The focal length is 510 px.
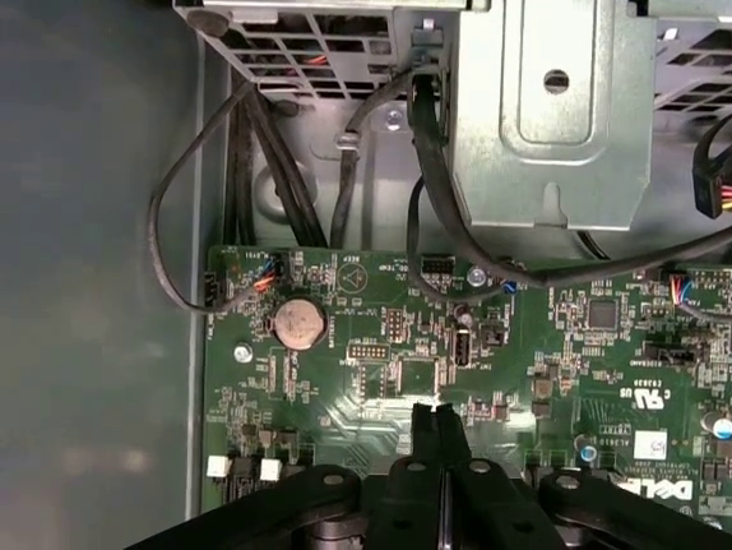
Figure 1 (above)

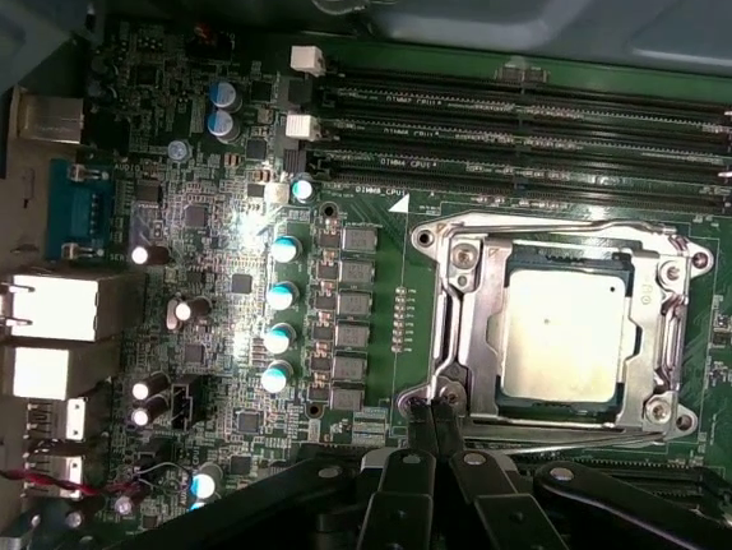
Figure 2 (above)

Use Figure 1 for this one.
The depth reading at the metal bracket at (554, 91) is 12 centimeters.
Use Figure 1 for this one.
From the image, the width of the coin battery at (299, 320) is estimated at 2 centimeters.
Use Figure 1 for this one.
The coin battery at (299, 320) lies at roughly 20 centimeters from the camera.
